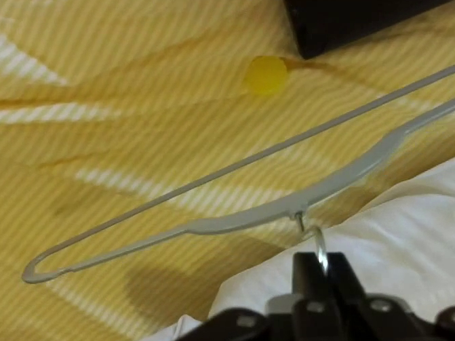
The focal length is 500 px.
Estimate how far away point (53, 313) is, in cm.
49.5
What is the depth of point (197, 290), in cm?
49.5
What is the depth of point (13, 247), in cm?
45.4
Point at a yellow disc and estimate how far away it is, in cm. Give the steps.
Pixel: (268, 70)
Opposite edges: (245, 75), (287, 75)
Size in pixels = 287 - 245 = 42 px
Actual size ≈ 3.3 cm
Depth = focal length × actual size / size in pixels = 500 × 3.3 / 42 = 39.3 cm
